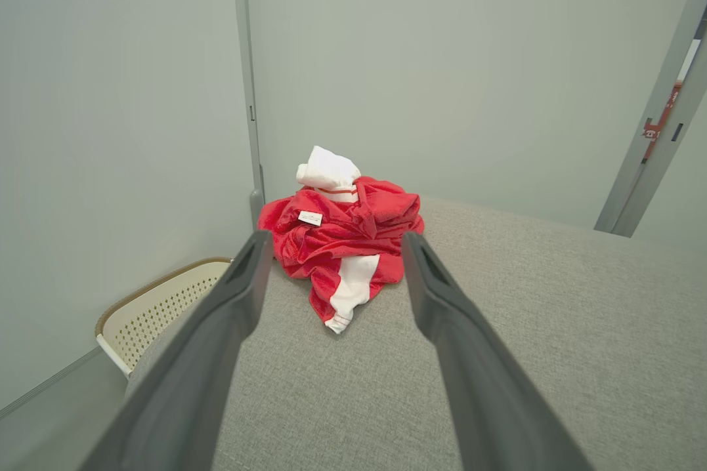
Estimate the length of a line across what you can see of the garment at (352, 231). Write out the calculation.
True size ≈ 15.9 cm
Endpoints: (292, 277), (404, 192)
Apparent size = √((404 − 292)² + (277 − 192)²) = 141 px
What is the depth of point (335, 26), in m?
0.793
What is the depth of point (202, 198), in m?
0.724
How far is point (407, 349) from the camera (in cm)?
27.6
